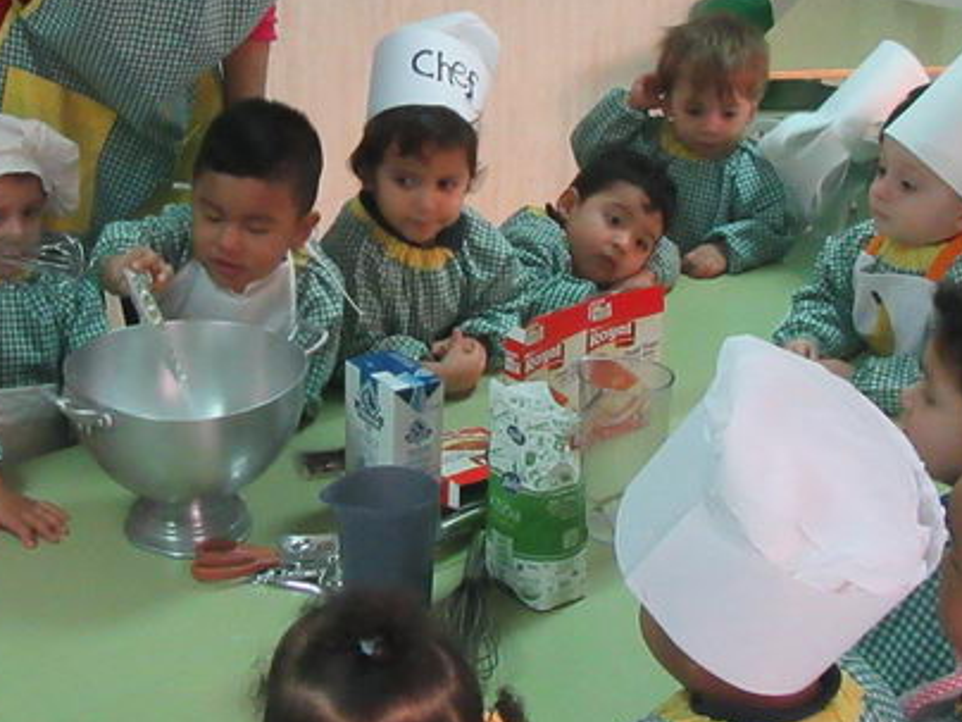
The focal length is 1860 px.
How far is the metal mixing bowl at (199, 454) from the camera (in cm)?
165.7
